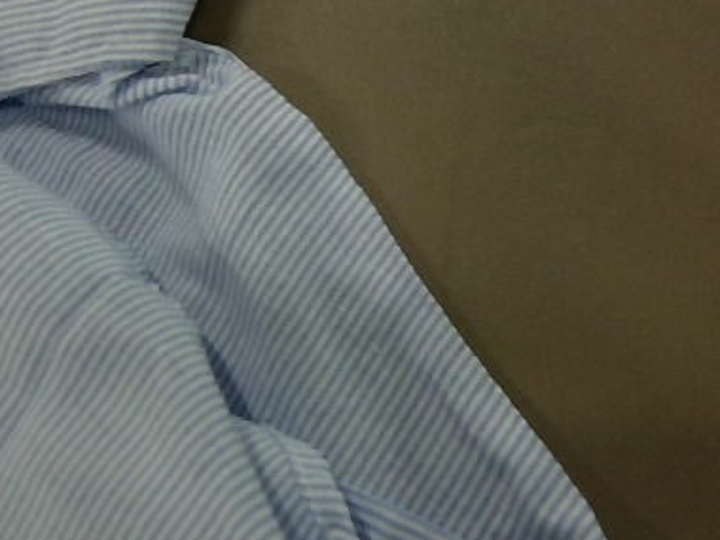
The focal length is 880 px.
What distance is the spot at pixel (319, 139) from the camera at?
20.2cm, roughly.
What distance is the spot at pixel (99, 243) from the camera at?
20.1cm, roughly.
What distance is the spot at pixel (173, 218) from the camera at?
21.4cm, roughly.
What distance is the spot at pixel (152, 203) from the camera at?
21.7cm, roughly.
